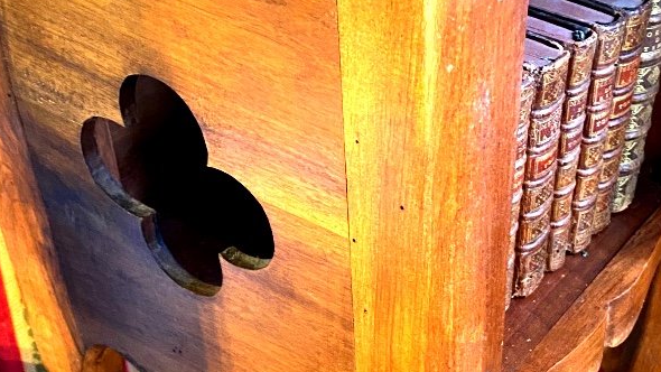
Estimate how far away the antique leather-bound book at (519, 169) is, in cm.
70.0
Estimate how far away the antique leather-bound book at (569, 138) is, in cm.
73.3
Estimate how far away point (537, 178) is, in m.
0.73
